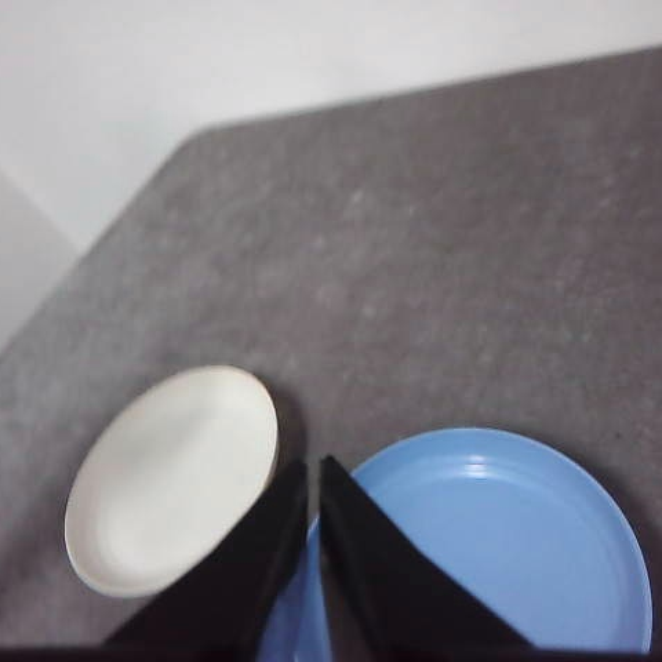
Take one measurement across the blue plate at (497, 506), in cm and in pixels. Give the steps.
Actual size ≈ 16.8 cm
Opposite edges: (412, 437), (650, 632)
Apparent size = √((650 - 412)² + (632 - 437)²) = 308 px
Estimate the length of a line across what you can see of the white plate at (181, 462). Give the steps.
Actual size ≈ 20.0 cm
Opposite edges: (75, 572), (263, 385)
Apparent size = √((263 - 75)² + (572 - 385)²) = 265 px
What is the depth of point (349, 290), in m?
0.58
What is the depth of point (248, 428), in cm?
50.8
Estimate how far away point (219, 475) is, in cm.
49.4
